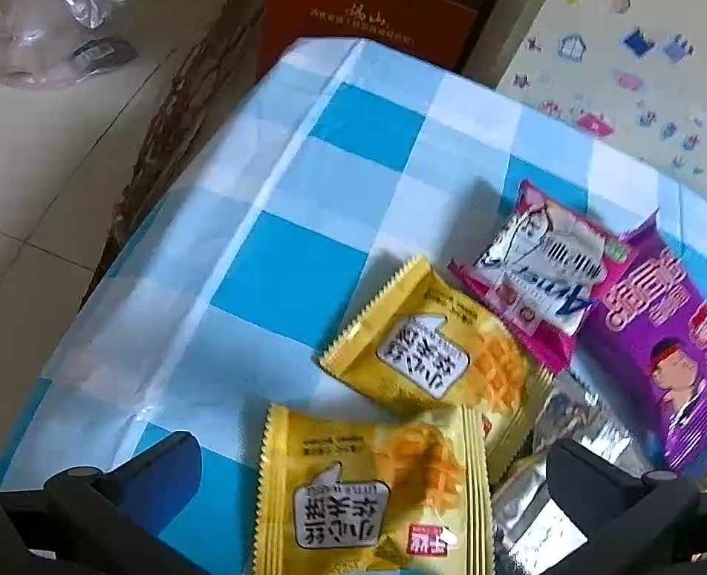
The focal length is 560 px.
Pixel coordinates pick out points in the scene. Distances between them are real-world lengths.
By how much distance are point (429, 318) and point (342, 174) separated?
0.092m

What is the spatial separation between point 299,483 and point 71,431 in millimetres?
90

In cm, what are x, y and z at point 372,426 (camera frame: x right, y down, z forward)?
(0.7, 5.1, 19.7)

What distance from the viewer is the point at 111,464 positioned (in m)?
0.182

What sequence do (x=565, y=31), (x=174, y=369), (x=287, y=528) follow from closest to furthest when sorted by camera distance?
1. (x=287, y=528)
2. (x=174, y=369)
3. (x=565, y=31)

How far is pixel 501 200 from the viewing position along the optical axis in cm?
29.1

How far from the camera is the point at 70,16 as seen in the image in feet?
1.724

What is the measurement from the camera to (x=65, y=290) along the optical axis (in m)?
0.494

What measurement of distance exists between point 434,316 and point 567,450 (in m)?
0.115

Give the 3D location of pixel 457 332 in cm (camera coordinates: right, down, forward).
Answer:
(4.3, 1.9, 22.7)

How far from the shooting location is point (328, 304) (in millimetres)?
236

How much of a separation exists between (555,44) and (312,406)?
0.847 feet

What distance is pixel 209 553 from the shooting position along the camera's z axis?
0.175 m

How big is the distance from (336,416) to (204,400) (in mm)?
52

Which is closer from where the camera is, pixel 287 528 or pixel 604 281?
pixel 287 528

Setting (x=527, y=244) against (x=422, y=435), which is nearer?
(x=422, y=435)

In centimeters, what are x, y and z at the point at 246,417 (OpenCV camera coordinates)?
(-4.1, 4.9, 20.4)

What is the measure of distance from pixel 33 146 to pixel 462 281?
562mm

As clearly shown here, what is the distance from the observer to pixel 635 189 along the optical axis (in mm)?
326

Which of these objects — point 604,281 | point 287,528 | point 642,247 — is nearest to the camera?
point 287,528

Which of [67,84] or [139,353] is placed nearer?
[139,353]

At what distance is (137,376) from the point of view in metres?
0.202

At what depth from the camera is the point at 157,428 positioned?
7.63 inches
